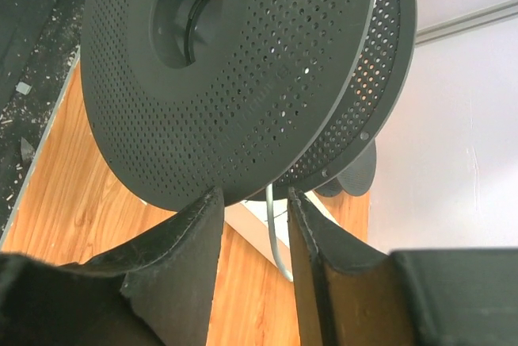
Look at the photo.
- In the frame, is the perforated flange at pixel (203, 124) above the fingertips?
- Yes.
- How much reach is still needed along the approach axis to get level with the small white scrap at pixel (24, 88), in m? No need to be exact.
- Looks like 0.18 metres.
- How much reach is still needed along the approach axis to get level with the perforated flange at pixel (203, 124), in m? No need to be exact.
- Looks like 0.03 metres.
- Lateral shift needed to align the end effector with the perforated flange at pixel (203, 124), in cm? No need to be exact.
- Probably 2 centimetres to the left.
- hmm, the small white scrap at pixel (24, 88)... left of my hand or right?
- I'd say left.
